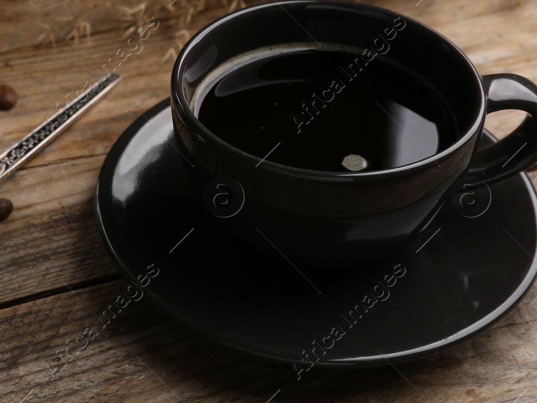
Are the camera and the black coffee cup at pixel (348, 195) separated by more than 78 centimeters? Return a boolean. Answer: false
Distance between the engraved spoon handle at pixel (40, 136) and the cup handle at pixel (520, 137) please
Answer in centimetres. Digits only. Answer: 17.8
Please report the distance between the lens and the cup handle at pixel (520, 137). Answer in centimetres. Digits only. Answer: 39.3
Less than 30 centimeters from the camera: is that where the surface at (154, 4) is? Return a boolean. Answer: false
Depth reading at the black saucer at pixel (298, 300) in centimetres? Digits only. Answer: 38.1
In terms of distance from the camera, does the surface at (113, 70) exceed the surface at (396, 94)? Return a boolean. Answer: true
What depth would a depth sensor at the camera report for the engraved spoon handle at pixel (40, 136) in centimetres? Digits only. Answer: 47.7
